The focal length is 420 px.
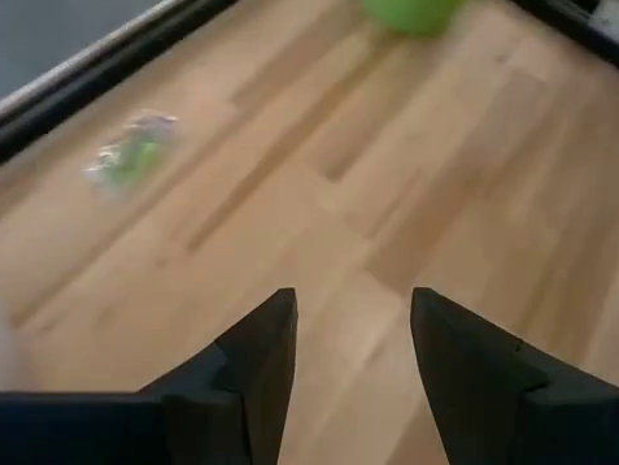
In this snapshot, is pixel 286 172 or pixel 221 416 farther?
pixel 286 172

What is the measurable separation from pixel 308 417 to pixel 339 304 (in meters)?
0.074

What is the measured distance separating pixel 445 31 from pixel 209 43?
236mm

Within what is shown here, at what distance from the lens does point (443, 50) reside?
411 millimetres

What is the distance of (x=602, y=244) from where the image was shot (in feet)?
1.130

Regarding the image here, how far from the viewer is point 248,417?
0.060m

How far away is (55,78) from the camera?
30.8cm

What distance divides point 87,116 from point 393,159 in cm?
23.8

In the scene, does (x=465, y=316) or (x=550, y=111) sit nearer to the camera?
(x=465, y=316)

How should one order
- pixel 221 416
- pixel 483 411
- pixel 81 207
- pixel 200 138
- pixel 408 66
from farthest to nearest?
pixel 408 66 > pixel 200 138 > pixel 81 207 > pixel 483 411 > pixel 221 416

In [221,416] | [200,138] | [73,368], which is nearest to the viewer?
[221,416]

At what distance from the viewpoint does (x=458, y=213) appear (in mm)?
334

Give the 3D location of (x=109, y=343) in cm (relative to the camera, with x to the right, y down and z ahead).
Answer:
(-12.0, 6.7, 25.4)

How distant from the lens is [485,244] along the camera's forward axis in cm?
32.6

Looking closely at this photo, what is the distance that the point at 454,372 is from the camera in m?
0.079

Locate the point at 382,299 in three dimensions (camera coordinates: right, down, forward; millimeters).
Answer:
(51, 47, 294)

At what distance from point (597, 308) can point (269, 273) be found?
25.5 cm

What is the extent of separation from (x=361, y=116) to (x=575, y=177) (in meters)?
0.202

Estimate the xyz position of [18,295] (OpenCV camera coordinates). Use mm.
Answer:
(-176, 38, 257)

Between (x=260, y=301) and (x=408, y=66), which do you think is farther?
(x=408, y=66)

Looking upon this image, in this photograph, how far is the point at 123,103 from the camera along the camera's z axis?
1.069 ft

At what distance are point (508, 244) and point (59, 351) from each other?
321 millimetres

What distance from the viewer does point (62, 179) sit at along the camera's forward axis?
0.292 metres
